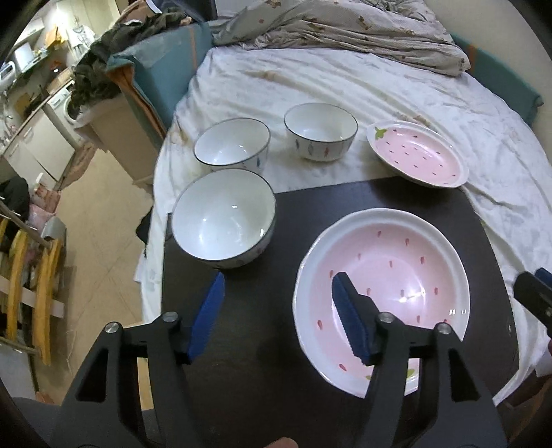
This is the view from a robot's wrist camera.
### In this picture, how far from the camera is the white sheet near 362,79? [m] No need to be exact. Return JSON.
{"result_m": 0.44}

### The dark table near 262,375 is it farther from camera than the large white bowl near 224,219? Return JSON.
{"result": false}

### Please compute the straight-line distance between the dark table near 262,375 and the large white bowl near 224,219. [m] No need to be exact. Return JSON.
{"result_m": 0.18}

### Depth-wise, how much farther is the floor near 103,224 than the spot at pixel 310,246? [m] No need to be exact. Return JSON.
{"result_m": 0.66}

